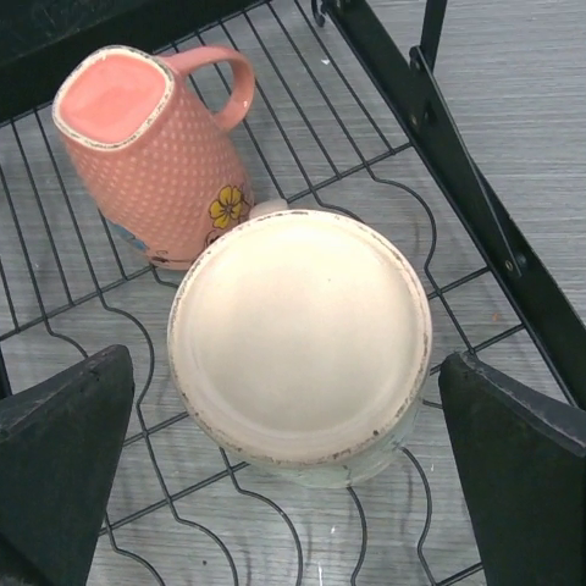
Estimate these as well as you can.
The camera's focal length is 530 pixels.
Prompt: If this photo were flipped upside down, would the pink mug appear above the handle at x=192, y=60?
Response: Yes.

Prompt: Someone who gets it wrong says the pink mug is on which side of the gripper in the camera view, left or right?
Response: Right.

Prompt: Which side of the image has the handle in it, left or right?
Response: Left.

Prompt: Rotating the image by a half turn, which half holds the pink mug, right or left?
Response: Right.

